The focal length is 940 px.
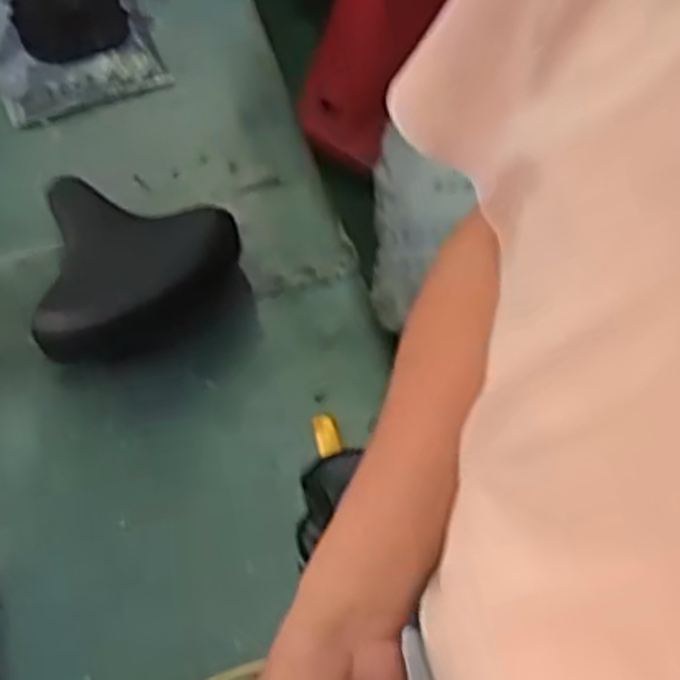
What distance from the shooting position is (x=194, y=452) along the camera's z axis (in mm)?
919

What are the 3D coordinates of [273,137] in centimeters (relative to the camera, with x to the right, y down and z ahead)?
(-8.2, -25.0, 114.8)

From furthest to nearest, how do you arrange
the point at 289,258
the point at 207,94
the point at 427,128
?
the point at 207,94
the point at 289,258
the point at 427,128

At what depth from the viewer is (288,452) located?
0.929 meters

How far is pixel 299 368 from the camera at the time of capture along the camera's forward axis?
0.976 metres

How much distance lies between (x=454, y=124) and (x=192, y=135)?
0.756m

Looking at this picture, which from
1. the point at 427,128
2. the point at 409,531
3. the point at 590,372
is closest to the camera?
the point at 590,372

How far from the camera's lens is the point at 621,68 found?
0.272 metres

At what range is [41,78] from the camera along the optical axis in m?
1.178

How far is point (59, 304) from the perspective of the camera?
0.909 meters

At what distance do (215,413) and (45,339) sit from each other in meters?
0.188

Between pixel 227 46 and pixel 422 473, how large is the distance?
89.4 cm

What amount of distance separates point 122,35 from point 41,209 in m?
0.279

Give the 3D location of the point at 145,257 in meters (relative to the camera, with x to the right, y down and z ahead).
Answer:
(-0.199, -0.085, 0.949)

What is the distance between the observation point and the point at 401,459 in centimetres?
52.3

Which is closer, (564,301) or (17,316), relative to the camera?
(564,301)

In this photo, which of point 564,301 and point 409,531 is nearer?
point 564,301

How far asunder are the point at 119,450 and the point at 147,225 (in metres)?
0.238

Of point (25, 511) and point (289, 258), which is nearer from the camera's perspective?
point (25, 511)

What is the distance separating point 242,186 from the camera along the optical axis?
1.114 meters

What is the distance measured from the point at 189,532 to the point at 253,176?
447mm

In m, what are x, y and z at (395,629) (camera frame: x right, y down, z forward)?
(0.030, 0.161, 0.523)

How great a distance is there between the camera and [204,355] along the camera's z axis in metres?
0.980
